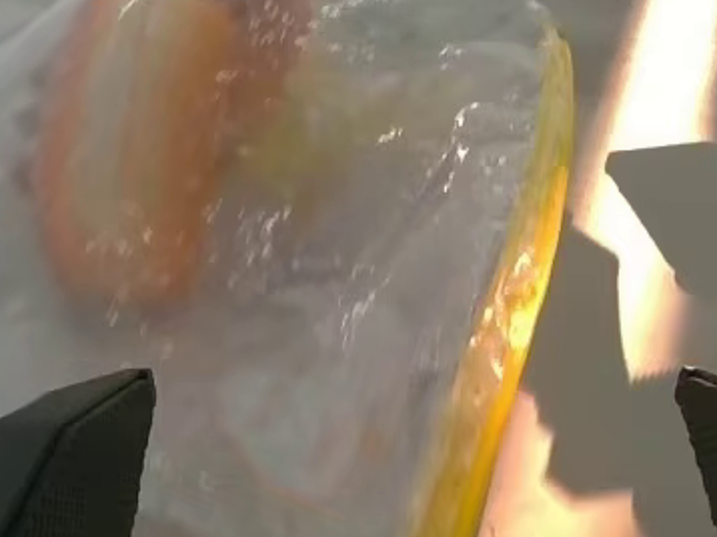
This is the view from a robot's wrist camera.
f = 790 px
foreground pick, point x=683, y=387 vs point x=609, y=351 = point x=683, y=387
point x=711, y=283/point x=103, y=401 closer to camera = point x=103, y=401
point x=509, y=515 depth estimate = 5.4 inches
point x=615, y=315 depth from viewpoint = 6.9 inches
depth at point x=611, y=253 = 7.5 inches
